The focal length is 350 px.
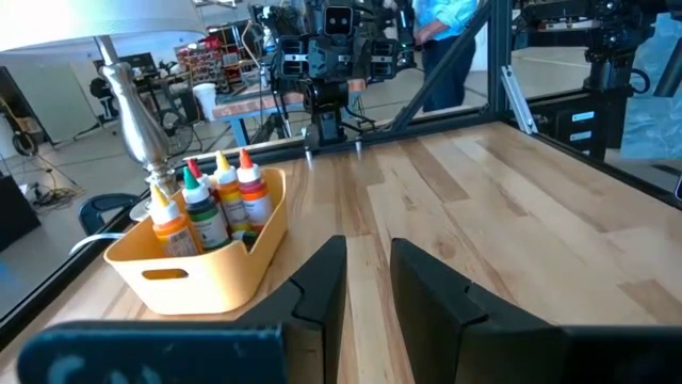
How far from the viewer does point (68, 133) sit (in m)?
3.867

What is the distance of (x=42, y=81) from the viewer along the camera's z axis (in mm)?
3637

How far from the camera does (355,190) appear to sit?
0.518 meters

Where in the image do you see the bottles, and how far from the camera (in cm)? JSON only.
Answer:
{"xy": [208, 203], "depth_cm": 37.6}

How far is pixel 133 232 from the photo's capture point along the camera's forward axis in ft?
1.117

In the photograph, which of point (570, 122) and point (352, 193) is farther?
point (570, 122)

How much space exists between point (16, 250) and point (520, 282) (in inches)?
131.91

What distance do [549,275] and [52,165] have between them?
15.702ft

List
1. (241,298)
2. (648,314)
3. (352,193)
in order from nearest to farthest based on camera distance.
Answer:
(648,314)
(241,298)
(352,193)

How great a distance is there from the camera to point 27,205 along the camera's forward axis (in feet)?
9.191

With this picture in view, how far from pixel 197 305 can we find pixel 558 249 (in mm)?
345

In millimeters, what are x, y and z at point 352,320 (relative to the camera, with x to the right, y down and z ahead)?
(8, 109, 298)

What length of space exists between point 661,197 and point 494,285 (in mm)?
233

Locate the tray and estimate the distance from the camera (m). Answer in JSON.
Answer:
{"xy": [203, 280], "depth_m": 0.298}

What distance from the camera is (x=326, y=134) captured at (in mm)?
723

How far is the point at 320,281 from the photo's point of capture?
0.243 ft

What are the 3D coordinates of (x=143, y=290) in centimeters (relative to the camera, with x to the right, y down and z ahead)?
(-18.1, 8.7, 31.0)

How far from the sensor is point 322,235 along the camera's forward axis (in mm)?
426

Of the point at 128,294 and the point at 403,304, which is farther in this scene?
the point at 128,294
